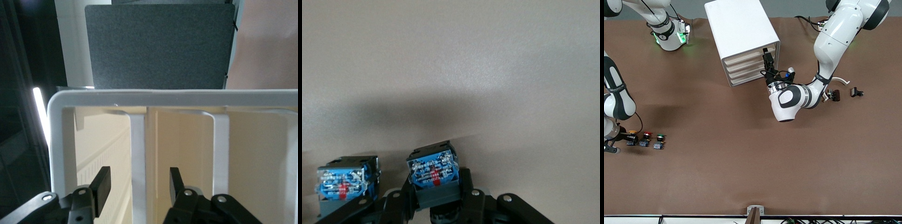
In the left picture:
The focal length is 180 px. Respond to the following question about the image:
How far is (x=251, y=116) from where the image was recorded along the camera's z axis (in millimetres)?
202

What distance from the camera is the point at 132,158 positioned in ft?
0.479

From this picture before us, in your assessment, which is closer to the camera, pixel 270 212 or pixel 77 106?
pixel 77 106

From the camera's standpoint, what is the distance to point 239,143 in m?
0.212

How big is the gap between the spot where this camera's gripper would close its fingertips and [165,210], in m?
0.236

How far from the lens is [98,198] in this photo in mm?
123

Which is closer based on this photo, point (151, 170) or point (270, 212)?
point (151, 170)

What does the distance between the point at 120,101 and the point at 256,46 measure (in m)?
0.390

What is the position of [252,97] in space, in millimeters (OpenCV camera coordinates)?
(76, -12, 134)

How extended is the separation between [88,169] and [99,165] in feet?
0.116

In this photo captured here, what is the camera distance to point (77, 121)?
6.43 inches

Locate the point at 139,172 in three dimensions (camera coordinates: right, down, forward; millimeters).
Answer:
(-9, 48, 146)

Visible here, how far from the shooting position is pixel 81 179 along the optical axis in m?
0.175

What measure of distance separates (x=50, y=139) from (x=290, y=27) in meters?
0.381

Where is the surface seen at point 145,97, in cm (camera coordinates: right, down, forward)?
(-0.4, -1.3, 13.7)

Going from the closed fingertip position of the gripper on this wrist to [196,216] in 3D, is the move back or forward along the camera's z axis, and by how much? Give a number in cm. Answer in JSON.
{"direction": "back", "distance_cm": 6.0}

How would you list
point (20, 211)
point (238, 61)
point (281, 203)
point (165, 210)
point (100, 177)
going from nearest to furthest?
point (20, 211) → point (100, 177) → point (281, 203) → point (165, 210) → point (238, 61)

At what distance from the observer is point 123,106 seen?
0.139m

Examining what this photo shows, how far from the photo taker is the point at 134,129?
14.3 cm

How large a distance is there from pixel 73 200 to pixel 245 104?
0.438 feet

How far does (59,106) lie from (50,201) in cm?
6.9

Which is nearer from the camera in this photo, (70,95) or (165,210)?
(70,95)

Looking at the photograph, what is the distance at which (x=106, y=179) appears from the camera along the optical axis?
5.86 inches

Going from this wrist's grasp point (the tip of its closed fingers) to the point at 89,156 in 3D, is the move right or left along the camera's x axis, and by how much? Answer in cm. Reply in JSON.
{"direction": "left", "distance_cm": 5.6}

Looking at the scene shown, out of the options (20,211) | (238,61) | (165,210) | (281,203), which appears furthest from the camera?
(238,61)

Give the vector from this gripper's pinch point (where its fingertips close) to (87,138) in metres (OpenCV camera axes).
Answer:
(-0.055, -0.036, 0.025)

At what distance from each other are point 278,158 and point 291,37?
0.232 meters
